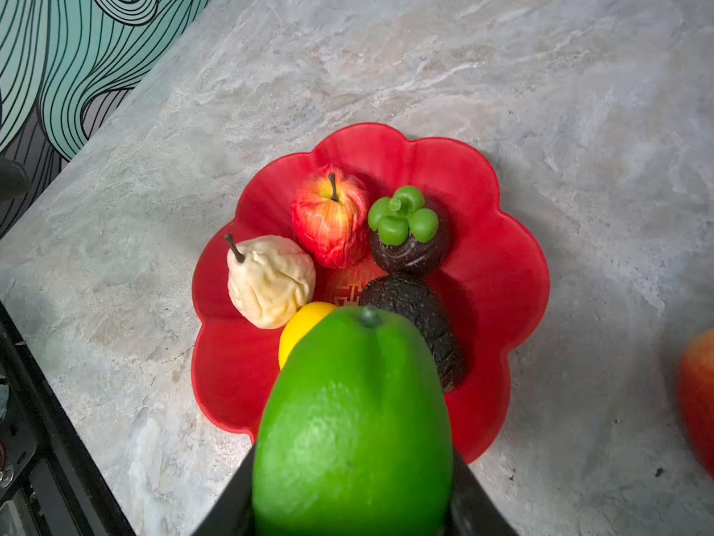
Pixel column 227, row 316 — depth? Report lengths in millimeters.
245 millimeters.
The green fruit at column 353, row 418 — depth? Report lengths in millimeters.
63 millimeters.
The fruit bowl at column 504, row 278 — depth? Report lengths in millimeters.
200 millimeters.
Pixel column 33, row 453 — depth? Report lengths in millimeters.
277 millimeters.
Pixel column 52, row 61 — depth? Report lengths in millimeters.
461 millimeters.
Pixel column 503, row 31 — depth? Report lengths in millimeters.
326 millimeters.
